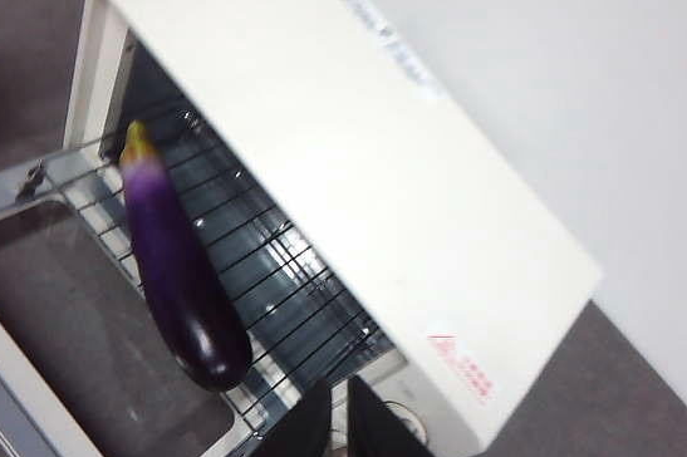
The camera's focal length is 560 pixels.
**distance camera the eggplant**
14.1 in.

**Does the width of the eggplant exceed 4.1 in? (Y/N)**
N.

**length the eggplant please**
6.7 in.

